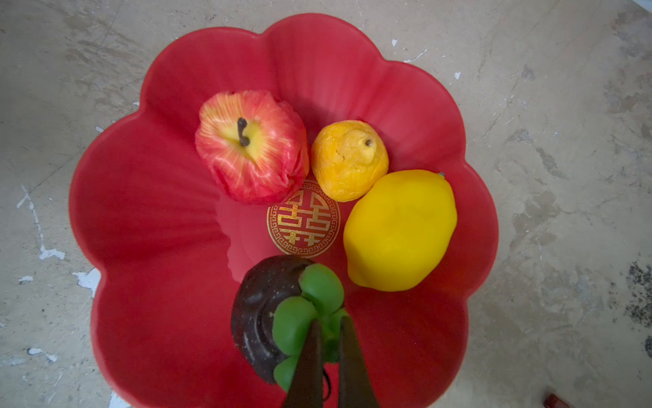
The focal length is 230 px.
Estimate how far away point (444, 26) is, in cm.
23.9
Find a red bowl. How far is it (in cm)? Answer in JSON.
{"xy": [173, 244], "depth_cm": 15.3}
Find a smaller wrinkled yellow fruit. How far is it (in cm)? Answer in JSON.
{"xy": [349, 160], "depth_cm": 14.8}
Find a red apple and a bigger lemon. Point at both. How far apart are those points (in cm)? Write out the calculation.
Red apple: at (250, 136), depth ≈ 12.5 cm
Bigger lemon: at (401, 223), depth ≈ 13.4 cm
Offset across the image ≈ 9.7 cm
Depth offset = 13.4 − 12.5 = 0.9 cm
Distance = √(offset across the image² + depth offset²) = √(9.7² + 0.9²) = 9.7 cm
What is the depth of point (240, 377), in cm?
13.8
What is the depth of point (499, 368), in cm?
19.5
